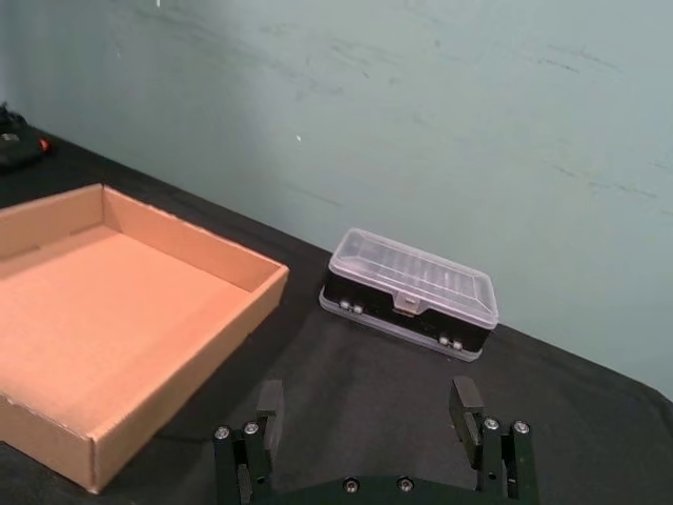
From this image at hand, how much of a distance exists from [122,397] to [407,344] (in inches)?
9.12

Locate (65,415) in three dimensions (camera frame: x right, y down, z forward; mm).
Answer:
(-148, 89, 225)

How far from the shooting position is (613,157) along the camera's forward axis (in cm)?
57.1

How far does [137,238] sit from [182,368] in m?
0.207

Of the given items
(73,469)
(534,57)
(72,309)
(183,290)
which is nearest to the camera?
(73,469)

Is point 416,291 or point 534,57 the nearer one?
point 416,291

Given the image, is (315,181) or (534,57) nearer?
(534,57)

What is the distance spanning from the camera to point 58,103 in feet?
2.900

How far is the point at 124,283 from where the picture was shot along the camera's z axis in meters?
0.334

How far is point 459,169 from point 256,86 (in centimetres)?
37.3

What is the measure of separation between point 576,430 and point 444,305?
14.8cm

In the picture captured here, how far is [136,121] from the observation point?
831 millimetres

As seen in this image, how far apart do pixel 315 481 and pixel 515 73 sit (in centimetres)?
57.7

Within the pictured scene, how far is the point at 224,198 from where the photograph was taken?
0.825 m

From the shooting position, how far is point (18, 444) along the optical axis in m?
0.201

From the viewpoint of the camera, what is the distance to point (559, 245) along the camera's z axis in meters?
0.638

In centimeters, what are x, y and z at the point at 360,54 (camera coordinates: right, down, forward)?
(3.8, -30.9, 63.9)

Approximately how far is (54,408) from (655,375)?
2.637ft

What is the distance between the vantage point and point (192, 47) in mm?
730

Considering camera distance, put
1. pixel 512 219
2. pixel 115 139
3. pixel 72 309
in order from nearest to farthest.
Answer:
1. pixel 72 309
2. pixel 512 219
3. pixel 115 139

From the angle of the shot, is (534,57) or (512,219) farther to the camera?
(512,219)

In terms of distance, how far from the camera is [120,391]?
0.247 metres

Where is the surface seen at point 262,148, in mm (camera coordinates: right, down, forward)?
(-134, -191, 756)
